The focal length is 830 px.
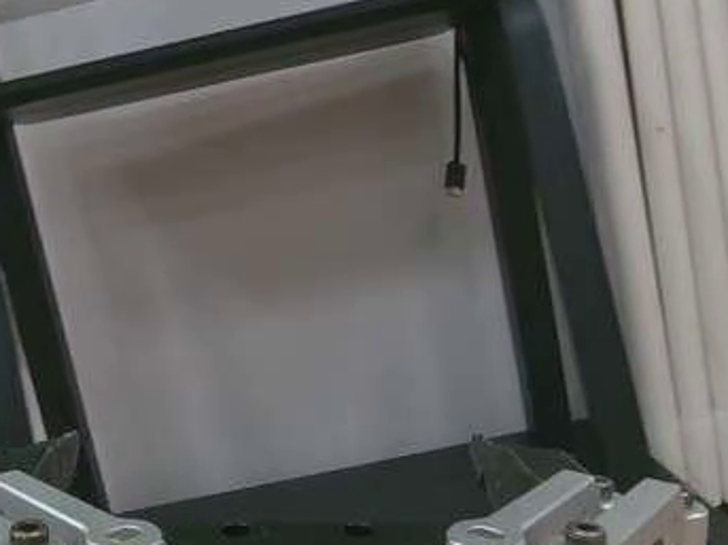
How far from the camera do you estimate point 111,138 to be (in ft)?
3.129

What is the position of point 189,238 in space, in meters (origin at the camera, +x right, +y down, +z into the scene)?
(-0.212, -0.041, 0.986)

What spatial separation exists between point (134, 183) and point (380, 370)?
0.378 meters

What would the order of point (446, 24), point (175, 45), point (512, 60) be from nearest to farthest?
point (175, 45)
point (512, 60)
point (446, 24)

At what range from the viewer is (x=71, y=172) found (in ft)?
3.135

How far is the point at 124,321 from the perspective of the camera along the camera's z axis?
3.264ft

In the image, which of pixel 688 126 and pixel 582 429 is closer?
pixel 688 126

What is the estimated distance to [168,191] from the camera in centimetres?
97.3

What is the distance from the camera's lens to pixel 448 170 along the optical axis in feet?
2.842

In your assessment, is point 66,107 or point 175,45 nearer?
point 175,45

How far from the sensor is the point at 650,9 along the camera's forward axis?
0.848 meters

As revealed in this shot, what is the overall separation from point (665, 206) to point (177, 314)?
1.817 ft

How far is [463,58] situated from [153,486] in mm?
637

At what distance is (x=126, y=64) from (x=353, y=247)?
1.396ft

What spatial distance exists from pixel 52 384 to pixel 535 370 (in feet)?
1.724

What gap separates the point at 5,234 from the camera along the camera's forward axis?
0.813m

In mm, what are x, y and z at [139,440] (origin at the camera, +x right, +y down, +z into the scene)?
(-285, 213, 1022)

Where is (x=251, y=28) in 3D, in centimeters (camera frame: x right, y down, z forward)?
(-9.2, -19.7, 66.1)

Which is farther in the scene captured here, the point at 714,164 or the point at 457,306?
the point at 457,306

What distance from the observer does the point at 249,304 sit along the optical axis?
100.9 centimetres

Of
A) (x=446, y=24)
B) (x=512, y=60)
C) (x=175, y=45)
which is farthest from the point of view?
(x=446, y=24)

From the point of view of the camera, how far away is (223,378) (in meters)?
1.021

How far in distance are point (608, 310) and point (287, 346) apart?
41.2cm
